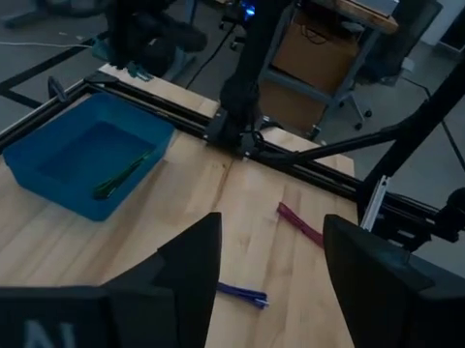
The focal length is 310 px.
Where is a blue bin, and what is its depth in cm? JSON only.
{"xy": [79, 150], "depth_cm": 63.0}
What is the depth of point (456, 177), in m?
3.279
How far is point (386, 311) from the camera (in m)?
0.069
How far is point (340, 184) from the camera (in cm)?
82.7
